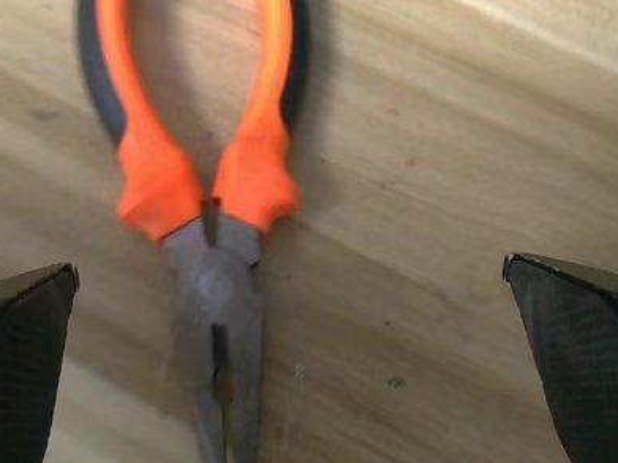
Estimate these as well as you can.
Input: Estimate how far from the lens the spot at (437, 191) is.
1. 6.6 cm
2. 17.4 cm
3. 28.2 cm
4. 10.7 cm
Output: 2
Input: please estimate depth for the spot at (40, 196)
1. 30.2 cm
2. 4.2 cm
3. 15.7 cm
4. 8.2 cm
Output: 3
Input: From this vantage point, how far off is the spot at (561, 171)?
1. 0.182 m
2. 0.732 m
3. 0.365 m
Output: 1
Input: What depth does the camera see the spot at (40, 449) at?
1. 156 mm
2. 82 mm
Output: 2
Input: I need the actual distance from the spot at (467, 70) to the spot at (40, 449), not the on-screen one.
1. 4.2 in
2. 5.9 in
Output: 2
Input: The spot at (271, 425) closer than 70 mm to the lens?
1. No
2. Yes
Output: 1
